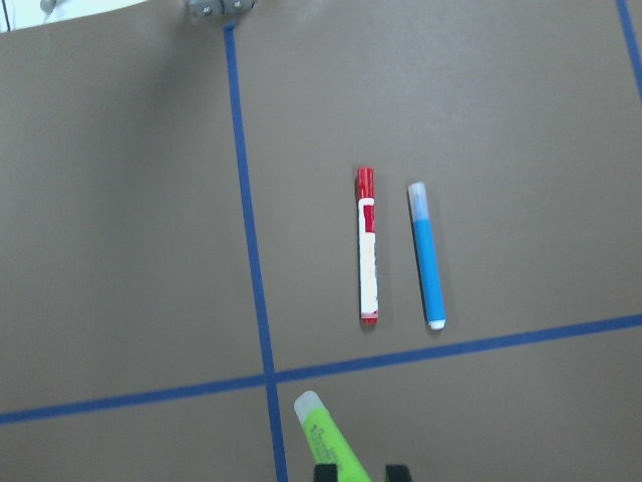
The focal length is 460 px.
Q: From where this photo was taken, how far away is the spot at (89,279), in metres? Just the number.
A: 0.450
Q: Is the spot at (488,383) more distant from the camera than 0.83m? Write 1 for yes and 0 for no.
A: 0
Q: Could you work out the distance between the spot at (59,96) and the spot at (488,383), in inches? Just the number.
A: 20.6
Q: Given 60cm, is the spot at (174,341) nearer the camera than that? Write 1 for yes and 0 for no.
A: 1
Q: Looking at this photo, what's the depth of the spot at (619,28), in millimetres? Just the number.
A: 486
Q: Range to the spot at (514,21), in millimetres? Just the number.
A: 495
